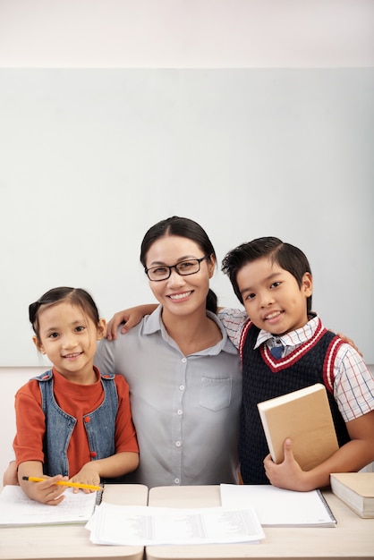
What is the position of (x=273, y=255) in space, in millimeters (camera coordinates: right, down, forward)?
(232, -66, 1552)

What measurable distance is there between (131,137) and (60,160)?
0.40 metres

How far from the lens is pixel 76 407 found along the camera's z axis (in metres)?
1.52

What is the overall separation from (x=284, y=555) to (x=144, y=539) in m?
0.26

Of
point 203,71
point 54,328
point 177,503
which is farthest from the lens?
point 203,71

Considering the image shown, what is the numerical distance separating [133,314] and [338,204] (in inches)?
67.1

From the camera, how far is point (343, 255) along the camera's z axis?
122 inches

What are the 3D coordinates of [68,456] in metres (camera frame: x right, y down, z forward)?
(-0.31, 0.46, 1.50)

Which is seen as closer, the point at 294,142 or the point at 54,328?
the point at 54,328

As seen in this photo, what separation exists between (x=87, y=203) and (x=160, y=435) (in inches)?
68.4

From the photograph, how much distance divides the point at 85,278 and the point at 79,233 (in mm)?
245

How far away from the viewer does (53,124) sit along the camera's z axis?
309 cm

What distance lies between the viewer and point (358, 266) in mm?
3102

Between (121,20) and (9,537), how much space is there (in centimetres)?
272

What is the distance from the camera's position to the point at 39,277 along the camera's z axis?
10.1ft

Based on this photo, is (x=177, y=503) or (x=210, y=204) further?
(x=210, y=204)

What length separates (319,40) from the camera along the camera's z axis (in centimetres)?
312

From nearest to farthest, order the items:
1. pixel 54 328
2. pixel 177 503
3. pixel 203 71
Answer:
pixel 177 503
pixel 54 328
pixel 203 71

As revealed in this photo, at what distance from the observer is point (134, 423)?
5.43 ft

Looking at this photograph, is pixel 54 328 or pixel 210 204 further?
pixel 210 204

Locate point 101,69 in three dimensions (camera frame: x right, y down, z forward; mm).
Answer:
(-454, -1120, 3076)

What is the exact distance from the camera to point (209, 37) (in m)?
3.07

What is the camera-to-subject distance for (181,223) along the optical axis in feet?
5.54
